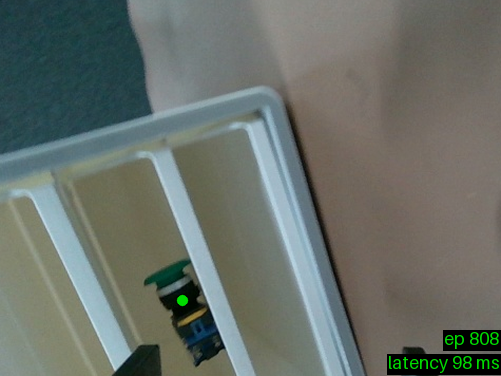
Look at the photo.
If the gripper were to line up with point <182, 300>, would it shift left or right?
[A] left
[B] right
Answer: [A]
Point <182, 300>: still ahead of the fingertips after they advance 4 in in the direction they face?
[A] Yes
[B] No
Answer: [A]
